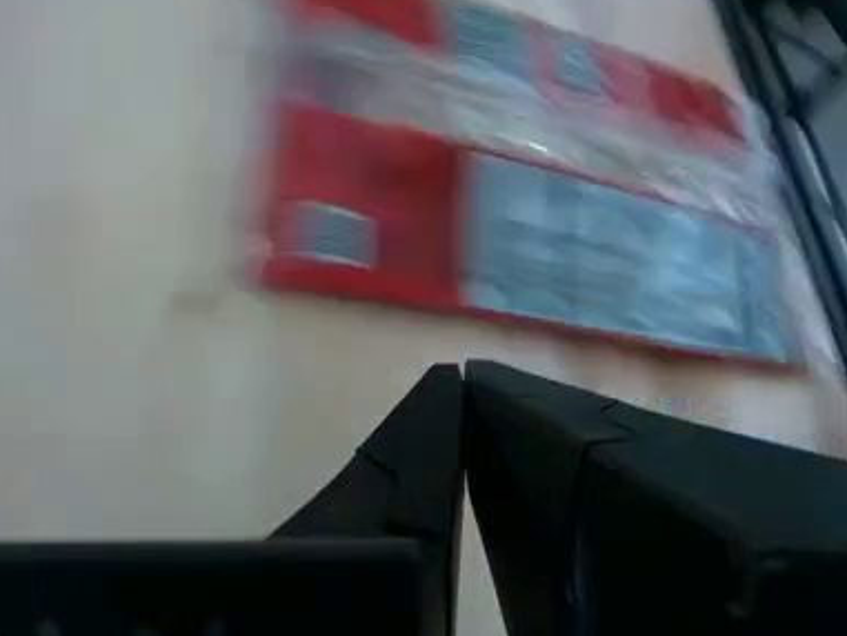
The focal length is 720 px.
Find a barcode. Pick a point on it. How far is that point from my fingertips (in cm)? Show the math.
Where the fingertips would meet: pixel (459, 397), depth ≈ 11.0 cm
Barcode: pixel (334, 230), depth ≈ 17.1 cm
Ahead = object depth - fingertip depth = 17.1 - 11.0 = 6.1 cm
Right of the fingertips ≈ -2.4 cm
Down from the fingertips ≈ -2.9 cm
Straight-line distance = √(ahead² + right² + down²) = √(6.1² + (-2.4)² + (-2.9)²) = 7.2 cm
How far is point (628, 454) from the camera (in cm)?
6.0
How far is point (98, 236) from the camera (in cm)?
14.7
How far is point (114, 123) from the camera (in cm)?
16.2
